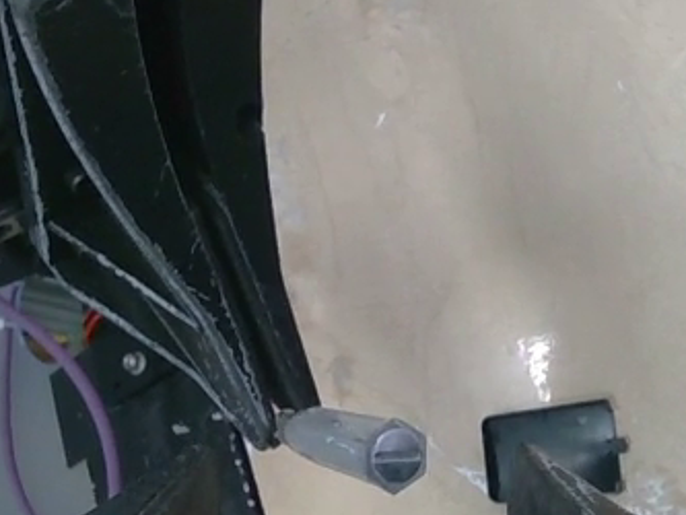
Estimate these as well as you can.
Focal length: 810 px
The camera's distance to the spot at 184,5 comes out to 16 cm.
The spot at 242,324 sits 20 cm from the camera.
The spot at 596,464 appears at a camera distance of 32 cm.
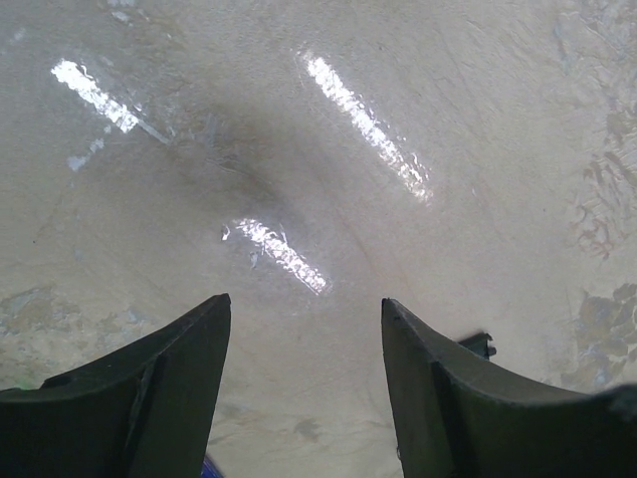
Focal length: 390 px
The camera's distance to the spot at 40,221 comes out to 17 cm.
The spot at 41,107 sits 16 cm from the camera.
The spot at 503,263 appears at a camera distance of 24 cm.
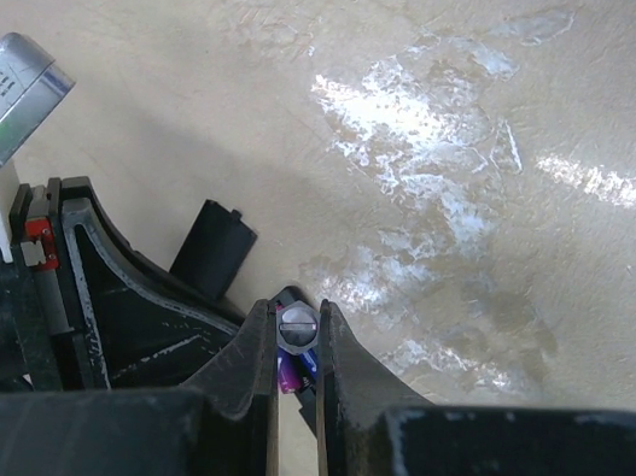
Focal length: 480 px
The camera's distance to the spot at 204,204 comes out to 27 cm.
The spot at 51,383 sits 18 cm from the camera.
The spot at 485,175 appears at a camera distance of 21 cm.
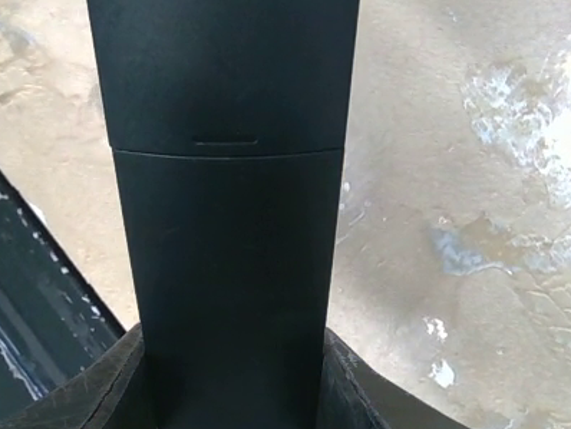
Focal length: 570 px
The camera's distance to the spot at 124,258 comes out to 26 cm.
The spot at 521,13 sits 19 cm from the camera.
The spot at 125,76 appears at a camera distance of 9 cm.
